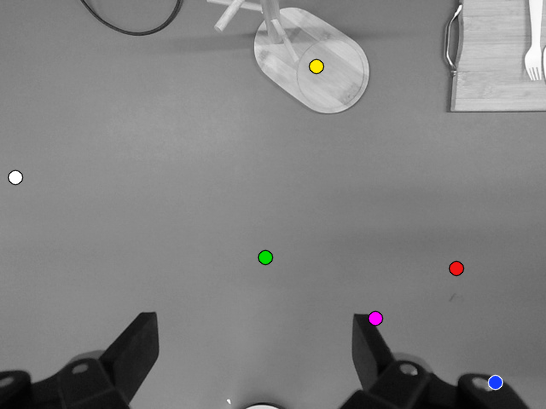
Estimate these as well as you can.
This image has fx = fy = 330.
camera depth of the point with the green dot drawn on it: 663 millimetres
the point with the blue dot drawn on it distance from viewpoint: 95 millimetres
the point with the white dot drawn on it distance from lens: 663 millimetres
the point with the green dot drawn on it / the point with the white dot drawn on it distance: 530 millimetres
